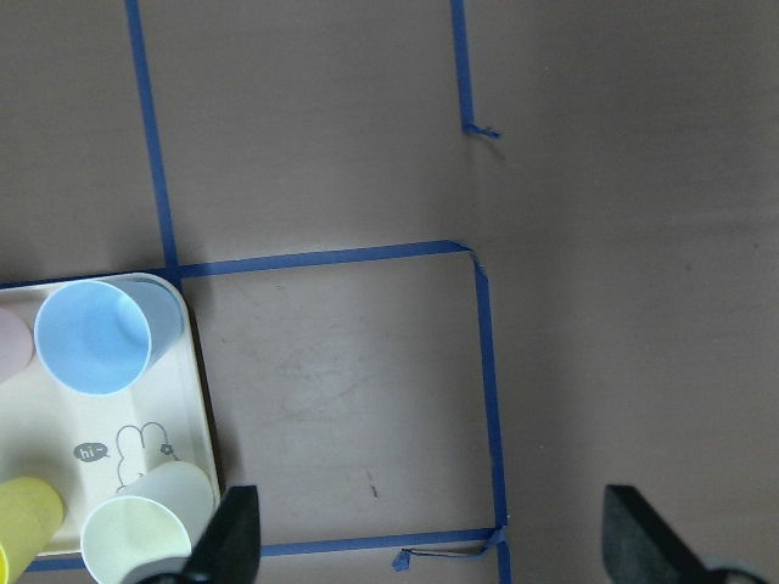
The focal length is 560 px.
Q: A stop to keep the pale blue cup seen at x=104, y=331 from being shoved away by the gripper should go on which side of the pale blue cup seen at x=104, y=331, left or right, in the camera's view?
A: left
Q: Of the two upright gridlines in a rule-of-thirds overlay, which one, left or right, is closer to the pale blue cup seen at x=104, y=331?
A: left
